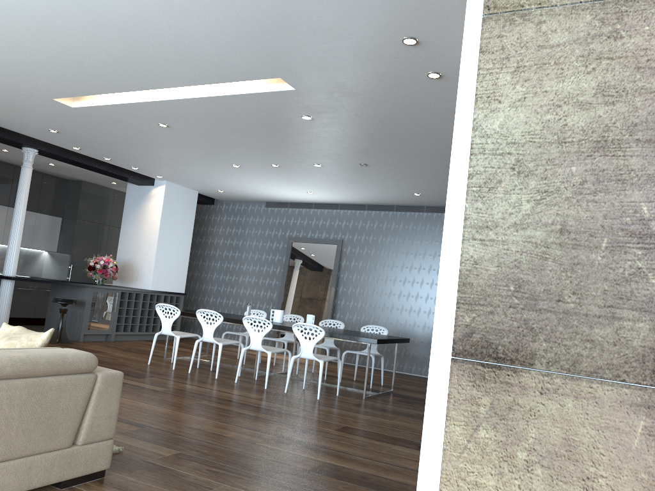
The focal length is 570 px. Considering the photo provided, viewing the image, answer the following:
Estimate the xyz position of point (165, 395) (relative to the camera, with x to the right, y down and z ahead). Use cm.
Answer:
(-161, 149, 565)

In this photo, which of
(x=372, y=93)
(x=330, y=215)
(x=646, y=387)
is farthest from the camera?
(x=330, y=215)

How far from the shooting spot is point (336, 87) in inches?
198

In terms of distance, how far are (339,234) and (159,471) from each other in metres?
7.77

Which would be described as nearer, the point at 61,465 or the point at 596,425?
the point at 596,425

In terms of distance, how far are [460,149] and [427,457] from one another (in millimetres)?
1322

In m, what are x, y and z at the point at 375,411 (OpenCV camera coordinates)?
(0.51, 1.78, 6.07)

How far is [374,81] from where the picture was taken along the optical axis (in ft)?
15.7

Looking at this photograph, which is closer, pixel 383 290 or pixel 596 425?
pixel 596 425

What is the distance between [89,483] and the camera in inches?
120

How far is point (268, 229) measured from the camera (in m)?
11.6

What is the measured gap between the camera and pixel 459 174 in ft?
8.13

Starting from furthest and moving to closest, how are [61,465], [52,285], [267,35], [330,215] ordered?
1. [330,215]
2. [52,285]
3. [267,35]
4. [61,465]

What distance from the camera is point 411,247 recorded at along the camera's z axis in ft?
33.4

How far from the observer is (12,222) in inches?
336

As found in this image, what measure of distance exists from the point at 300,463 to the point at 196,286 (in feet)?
29.0

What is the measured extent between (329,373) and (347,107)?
473 centimetres

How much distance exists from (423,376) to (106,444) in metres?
7.34

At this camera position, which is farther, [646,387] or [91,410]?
[91,410]

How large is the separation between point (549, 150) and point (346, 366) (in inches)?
350

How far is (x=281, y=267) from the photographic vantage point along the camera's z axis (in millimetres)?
11361

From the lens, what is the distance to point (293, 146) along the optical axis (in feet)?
23.5

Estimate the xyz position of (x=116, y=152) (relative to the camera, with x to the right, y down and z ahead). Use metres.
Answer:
(-3.24, -1.43, 8.70)
